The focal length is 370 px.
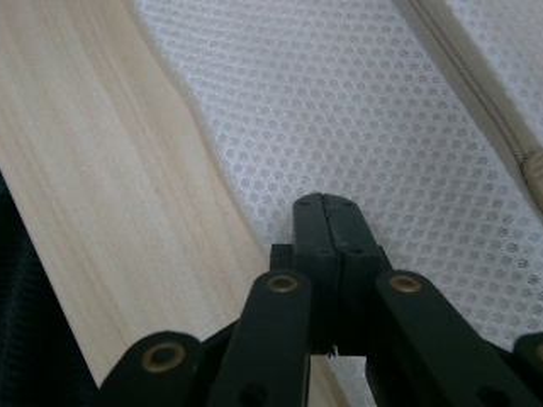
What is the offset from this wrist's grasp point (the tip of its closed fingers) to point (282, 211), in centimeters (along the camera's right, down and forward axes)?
(-1.1, -0.4, -0.5)

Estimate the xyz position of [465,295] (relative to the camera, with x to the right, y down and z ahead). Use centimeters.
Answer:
(5.2, 2.5, 9.5)

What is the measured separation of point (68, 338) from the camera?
0.463ft

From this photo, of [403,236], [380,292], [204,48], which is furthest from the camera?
[204,48]

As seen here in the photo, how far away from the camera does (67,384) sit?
5.61 inches

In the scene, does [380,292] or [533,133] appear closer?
[380,292]

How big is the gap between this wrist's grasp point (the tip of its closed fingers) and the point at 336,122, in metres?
0.032

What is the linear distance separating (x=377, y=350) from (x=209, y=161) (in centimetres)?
7.8

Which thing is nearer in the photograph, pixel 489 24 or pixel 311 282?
pixel 311 282

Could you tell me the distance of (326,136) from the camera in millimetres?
114

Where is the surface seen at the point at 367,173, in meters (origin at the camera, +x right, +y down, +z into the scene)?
(0.029, -0.009, 0.111)

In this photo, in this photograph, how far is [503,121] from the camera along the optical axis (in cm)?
10.7

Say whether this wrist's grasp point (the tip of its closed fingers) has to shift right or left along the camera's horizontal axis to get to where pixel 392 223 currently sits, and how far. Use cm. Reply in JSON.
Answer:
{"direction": "right", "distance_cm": 2.1}

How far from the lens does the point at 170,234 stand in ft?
0.386

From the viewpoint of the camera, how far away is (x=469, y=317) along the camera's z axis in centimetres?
9.4

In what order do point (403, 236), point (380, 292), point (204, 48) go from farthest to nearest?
point (204, 48) > point (403, 236) > point (380, 292)

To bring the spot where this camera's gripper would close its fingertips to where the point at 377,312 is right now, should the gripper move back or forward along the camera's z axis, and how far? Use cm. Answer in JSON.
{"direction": "back", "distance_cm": 5.0}

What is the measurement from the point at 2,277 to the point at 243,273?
99 millimetres

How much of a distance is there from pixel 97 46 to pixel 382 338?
0.427 feet

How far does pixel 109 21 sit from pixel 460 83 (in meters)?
0.120

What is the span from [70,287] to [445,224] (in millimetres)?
117

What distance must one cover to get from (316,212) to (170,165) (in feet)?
0.187

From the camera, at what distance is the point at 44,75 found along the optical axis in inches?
5.15

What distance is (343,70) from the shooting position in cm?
11.6

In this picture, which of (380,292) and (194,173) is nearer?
(380,292)

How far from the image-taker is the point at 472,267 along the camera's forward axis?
0.096m

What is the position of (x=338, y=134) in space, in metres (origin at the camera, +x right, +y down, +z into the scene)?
(0.021, -0.021, 0.114)
